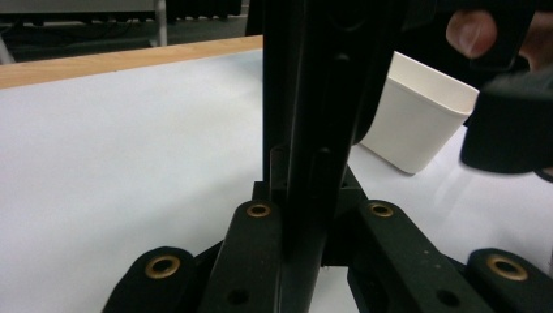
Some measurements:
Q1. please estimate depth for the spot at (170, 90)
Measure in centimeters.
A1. about 36.5 centimeters

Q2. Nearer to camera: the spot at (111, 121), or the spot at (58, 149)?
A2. the spot at (58, 149)

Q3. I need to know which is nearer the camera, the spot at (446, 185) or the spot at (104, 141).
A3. the spot at (104, 141)

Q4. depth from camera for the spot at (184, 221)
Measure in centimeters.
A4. about 22.9 centimeters

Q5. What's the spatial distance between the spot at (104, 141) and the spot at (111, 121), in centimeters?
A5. about 3.2 centimeters

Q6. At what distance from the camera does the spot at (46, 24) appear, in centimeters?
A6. about 174.1 centimeters

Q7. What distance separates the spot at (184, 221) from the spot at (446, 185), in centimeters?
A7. about 30.4 centimeters

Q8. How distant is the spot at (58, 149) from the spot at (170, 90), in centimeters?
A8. about 14.9 centimeters

